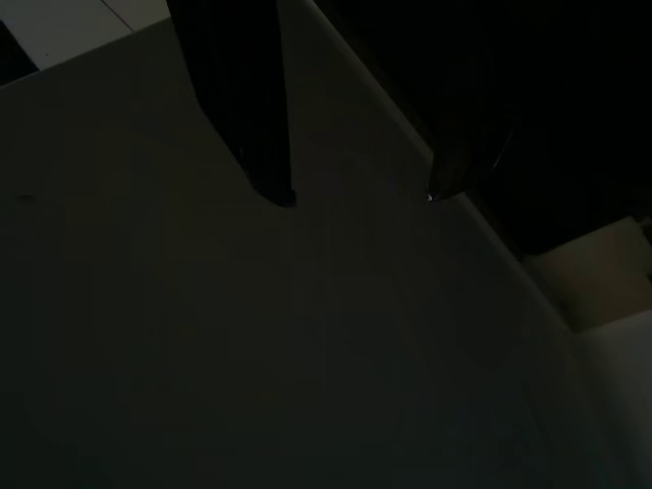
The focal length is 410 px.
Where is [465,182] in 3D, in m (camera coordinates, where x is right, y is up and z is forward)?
(0.030, 0.015, 0.087)

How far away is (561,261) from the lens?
0.867 metres

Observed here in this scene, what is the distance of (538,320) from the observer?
2.641 ft

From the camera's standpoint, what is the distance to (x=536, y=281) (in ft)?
2.579

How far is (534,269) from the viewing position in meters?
0.791

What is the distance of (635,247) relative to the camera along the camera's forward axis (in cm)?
81.8

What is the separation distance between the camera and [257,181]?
0.089 meters

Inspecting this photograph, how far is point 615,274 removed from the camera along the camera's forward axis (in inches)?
33.84

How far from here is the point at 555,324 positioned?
2.597 ft

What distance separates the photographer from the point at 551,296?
31.20 inches
